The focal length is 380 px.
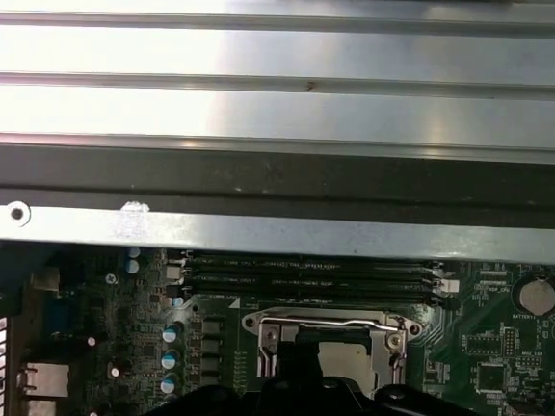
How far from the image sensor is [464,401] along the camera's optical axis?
0.22 metres

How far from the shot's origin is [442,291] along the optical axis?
0.20 meters

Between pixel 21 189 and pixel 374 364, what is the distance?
0.635 feet

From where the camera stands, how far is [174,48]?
0.818 ft

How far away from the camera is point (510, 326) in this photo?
0.22m

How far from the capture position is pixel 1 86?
0.25 metres

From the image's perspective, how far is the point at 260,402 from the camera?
0.335 feet

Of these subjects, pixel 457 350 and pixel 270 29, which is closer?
pixel 457 350

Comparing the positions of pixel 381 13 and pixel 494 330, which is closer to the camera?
pixel 494 330

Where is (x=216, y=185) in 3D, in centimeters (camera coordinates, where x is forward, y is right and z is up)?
(7.1, -1.1, 0.4)

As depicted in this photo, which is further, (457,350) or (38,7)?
(38,7)

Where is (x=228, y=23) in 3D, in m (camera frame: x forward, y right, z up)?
(0.250, -0.032, 0.121)

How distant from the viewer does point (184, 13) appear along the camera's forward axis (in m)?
0.25

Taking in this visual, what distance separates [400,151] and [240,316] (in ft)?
0.47

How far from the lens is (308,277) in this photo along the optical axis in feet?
0.71

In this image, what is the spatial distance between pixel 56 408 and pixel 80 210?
0.581 feet

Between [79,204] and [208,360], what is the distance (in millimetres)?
167
